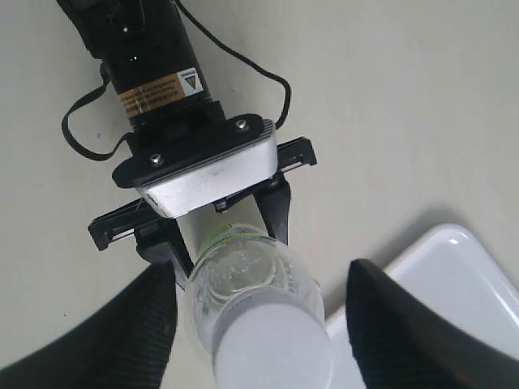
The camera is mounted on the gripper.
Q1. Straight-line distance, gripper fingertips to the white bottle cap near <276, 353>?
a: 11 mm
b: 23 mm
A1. b: 23 mm

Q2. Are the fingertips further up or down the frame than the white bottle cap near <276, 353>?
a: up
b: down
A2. a: up

